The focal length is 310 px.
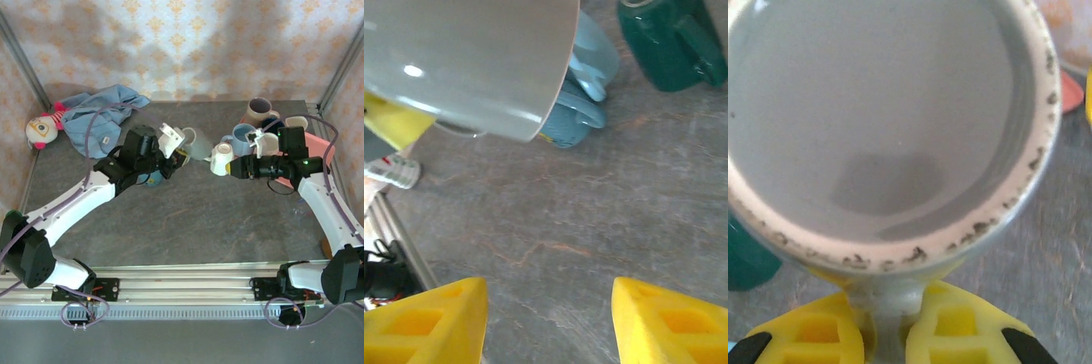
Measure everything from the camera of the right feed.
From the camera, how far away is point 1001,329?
6.5 centimetres

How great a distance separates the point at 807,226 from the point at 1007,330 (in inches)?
1.78

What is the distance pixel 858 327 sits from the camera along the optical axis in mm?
67

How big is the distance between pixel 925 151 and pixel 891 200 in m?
0.01

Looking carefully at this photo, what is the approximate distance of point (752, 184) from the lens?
0.05 metres

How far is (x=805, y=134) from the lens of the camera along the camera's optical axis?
0.199ft

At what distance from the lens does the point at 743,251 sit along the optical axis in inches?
10.08

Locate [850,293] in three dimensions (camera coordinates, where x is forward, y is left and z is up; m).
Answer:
(0.060, 0.012, -0.022)

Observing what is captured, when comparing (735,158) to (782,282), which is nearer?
(735,158)

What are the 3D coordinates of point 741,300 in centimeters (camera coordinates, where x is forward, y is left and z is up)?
(29.9, 17.2, -12.1)

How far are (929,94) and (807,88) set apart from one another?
2.5 cm

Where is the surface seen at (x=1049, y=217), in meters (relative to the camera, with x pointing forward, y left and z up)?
(0.384, -0.166, -0.042)

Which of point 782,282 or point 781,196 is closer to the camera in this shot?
point 781,196

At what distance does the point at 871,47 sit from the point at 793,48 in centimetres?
1.6

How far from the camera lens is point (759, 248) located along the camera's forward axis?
274mm

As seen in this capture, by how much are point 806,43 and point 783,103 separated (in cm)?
1.4

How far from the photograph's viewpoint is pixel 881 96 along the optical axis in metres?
0.06

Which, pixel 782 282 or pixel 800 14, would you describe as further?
pixel 782 282

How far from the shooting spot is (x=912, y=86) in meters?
0.06

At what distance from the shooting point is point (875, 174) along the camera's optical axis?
0.06 m
